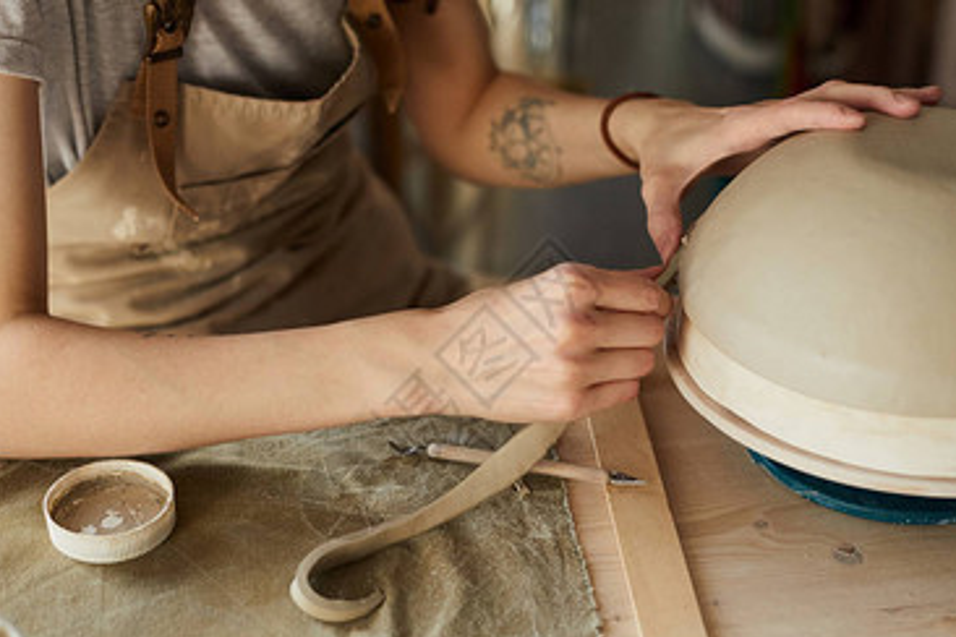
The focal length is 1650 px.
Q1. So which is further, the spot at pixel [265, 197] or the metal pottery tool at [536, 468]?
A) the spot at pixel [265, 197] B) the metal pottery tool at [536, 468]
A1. A

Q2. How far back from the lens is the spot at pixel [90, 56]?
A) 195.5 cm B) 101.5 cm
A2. B

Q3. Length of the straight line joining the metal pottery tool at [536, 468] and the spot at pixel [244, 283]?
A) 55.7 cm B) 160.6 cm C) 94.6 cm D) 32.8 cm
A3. D

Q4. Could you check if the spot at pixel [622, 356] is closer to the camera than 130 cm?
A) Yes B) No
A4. A

